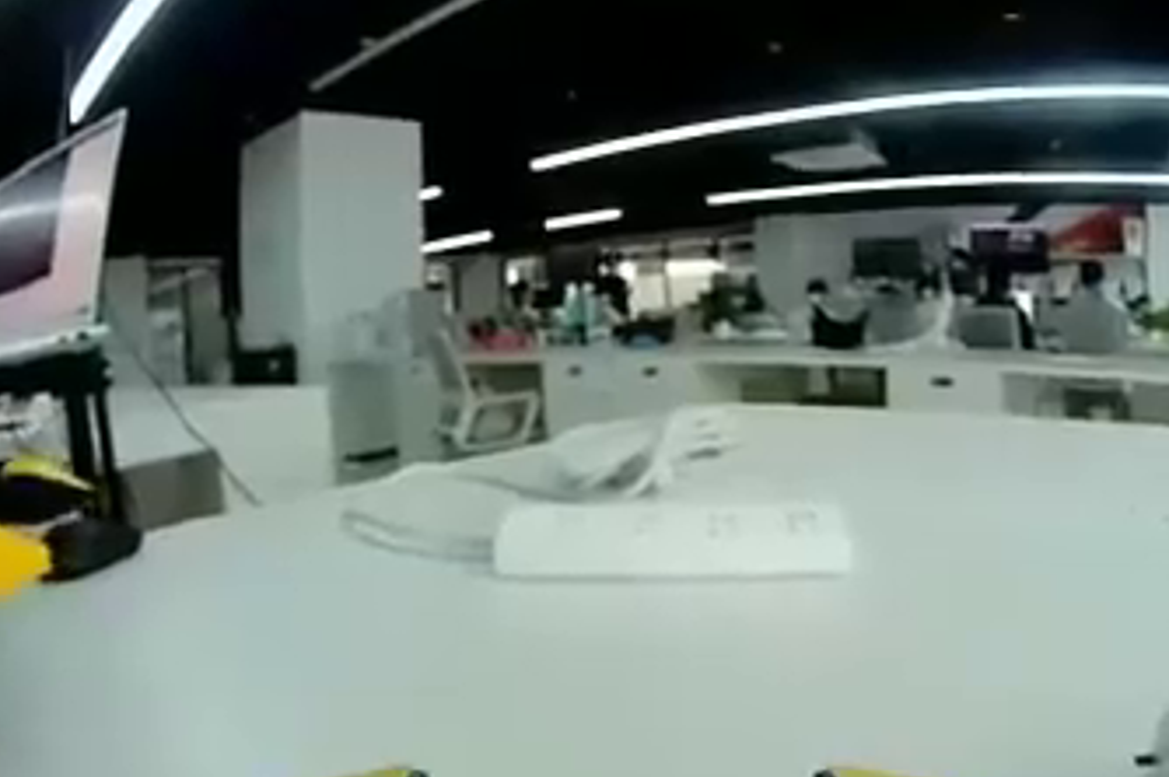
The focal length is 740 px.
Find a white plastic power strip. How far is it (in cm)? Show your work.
Location: (547, 540)
Endpoints: (495, 540), (848, 540)
Size in the image = 848 − 495 = 353 px
Real size ≈ 20.8 cm
Depth = focal length × real size / size in the image = 740 × 20.8 / 353 = 43.6 cm
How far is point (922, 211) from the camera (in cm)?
514.3
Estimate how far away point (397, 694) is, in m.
0.29
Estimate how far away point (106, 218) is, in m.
0.61
